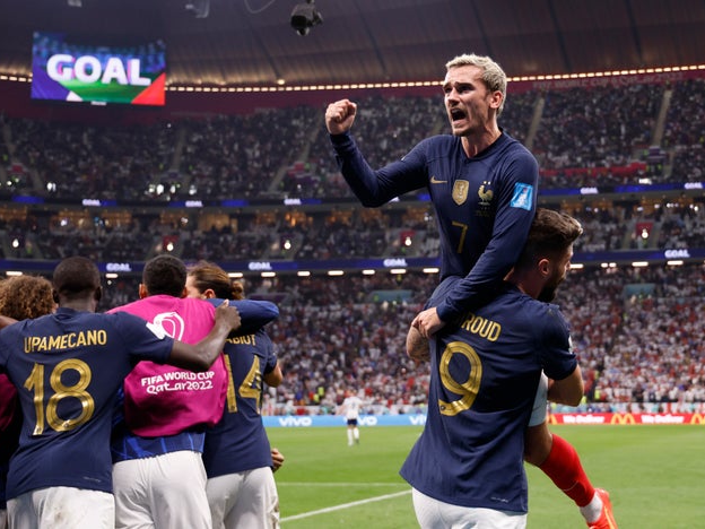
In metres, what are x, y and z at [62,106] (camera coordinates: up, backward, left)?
(10.45, -63.75, 19.22)

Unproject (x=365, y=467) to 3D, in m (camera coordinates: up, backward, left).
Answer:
(-4.81, -22.75, -0.31)

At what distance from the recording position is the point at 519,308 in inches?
170

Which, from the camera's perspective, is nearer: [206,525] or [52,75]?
[206,525]

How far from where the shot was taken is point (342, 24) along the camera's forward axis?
59632 millimetres

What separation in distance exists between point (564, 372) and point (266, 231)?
189 feet

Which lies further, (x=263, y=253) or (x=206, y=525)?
(x=263, y=253)

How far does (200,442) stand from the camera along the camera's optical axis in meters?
6.06

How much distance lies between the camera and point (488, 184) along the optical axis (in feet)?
16.2

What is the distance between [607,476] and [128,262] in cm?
4251

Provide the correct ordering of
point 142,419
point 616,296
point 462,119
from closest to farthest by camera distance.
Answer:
point 462,119
point 142,419
point 616,296

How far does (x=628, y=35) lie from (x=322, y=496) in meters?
46.8

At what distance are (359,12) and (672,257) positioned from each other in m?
23.5

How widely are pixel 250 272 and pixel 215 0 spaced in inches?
680

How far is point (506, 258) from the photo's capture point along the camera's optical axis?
4.51 metres

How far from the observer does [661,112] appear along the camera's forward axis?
58.1m

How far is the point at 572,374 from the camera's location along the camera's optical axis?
4.39m

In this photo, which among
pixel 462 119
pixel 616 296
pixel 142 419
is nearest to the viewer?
pixel 462 119

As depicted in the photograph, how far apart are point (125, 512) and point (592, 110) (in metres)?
56.3

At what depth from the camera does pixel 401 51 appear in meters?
61.4

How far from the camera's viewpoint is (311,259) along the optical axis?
57.6 m

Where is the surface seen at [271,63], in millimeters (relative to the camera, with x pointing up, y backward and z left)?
(13387, -64047, 5392)
